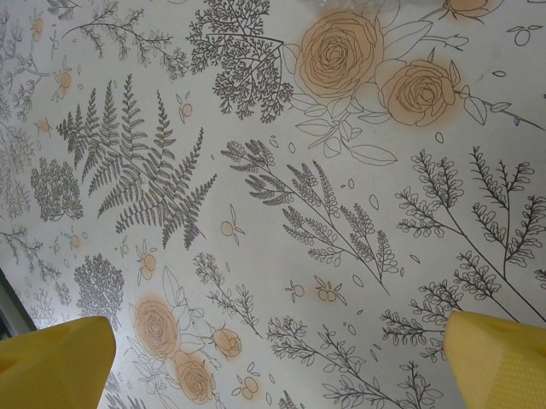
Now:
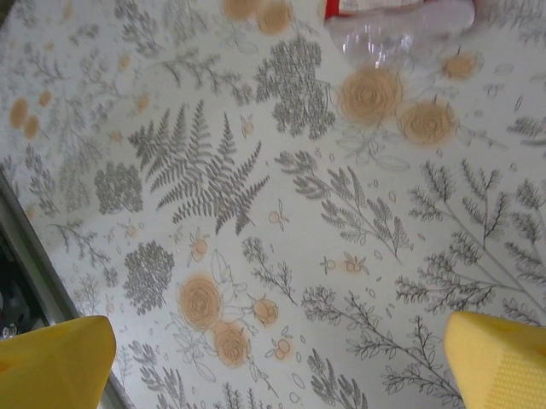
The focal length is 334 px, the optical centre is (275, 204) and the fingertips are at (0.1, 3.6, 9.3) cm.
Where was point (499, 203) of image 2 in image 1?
[528, 213]
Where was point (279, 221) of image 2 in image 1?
[233, 233]
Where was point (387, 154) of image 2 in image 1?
[366, 142]
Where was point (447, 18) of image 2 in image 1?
out of view
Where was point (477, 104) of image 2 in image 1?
[497, 59]
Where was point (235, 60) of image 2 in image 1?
[162, 17]
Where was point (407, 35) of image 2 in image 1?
out of view
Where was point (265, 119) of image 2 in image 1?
[206, 98]
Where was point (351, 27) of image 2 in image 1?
out of view
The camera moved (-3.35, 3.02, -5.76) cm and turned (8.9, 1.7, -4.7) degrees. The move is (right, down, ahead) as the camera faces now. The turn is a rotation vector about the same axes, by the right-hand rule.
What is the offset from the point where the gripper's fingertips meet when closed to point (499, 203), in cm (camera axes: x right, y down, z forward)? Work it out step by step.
Same point in image 1: (528, 213)
Lens distortion: small
Corrected for the turn = (528, 213) rotated by (-8.9, -1.7, 4.7) degrees = (514, 285)
Shift in y = 285 - 203 = 82 px
Pixels from centre = 285 - 204 = 81 px
Depth = (focal length × move down - pixels from centre × move ahead) / shift = (334 × 3.02 - 81 × (-5.76)) / 82 = (1008.68 - (-466.56)) / 82 = 1475.24 / 82 = 18.0 cm
Right of the camera = (x - centre x) × depth / focal length = (499 - 275) × 18.0 / 334 = 12.1 cm
Down from the camera = (y - centre y) × depth / focal length = (203 - 204) × 18.0 / 334 = -0.1 cm
Offset = (right, down, depth) - fingertips = (12.1, -0.1, 18.0) - (0.1, 3.6, 9.3) = (12.0, -3.7, 8.7) cm
Between the fingers? no
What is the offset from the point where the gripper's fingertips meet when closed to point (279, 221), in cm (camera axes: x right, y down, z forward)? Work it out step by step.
Same point in image 1: (233, 233)
Lens distortion: small
Corrected for the turn = (233, 233) rotated by (-8.9, -1.7, 4.7) degrees = (217, 283)
Shift in x = 217 - 279 = -62 px
Pixels from centre = 217 - 275 = -58 px
Depth = (focal length × move right - pixels from centre × move ahead) / shift = (334 × (-3.35) - (-58) × (-5.76)) / (-62) = (-1118.9 - 334.08) / (-62) = -1452.98 / (-62) = 23.4 cm
Right of the camera = (x - centre x) × depth / focal length = (279 - 275) × 23.4 / 334 = 0.3 cm
Down from the camera = (y - centre y) × depth / focal length = (221 - 204) × 23.4 / 334 = 1.2 cm
Offset = (right, down, depth) - fingertips = (0.3, 1.2, 23.4) - (0.1, 3.6, 9.3) = (0.2, -2.4, 14.1) cm
Between the fingers? no
